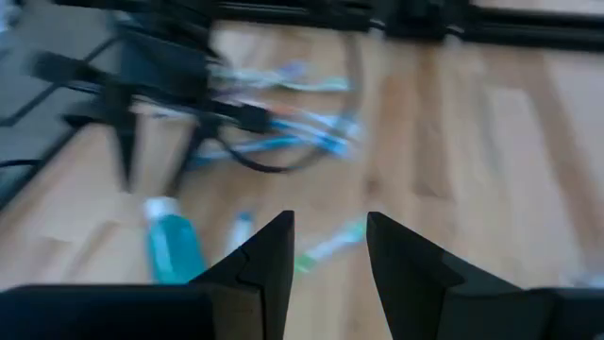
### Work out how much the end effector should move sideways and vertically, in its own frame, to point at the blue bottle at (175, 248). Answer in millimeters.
110 mm left, 84 mm down.

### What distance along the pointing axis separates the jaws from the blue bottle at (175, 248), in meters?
0.104 m.

